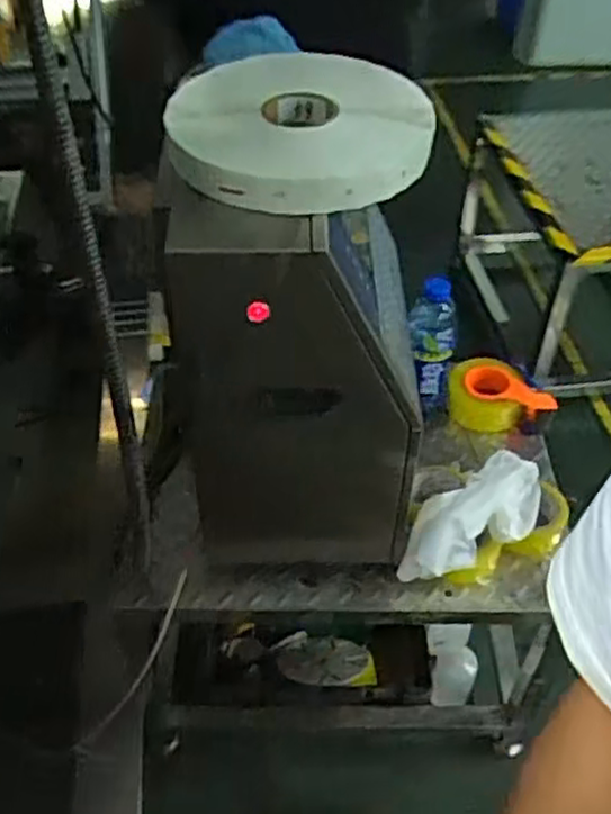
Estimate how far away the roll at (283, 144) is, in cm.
90.4
